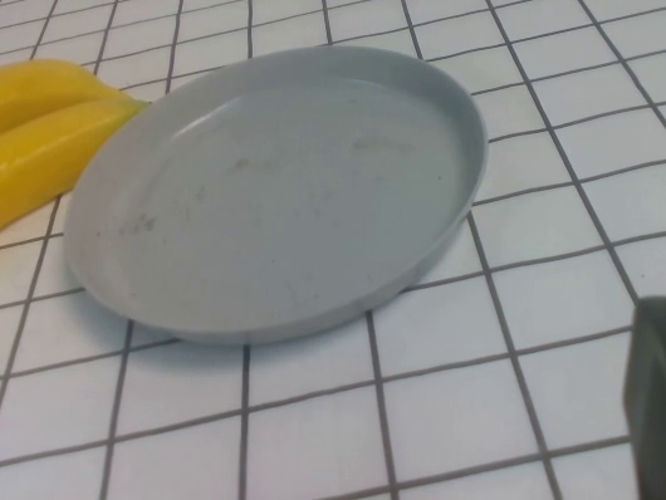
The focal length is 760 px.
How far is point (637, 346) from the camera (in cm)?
11.1
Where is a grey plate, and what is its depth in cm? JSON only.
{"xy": [278, 200], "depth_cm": 35.3}
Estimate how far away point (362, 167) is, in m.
0.359
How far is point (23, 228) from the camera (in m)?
0.375
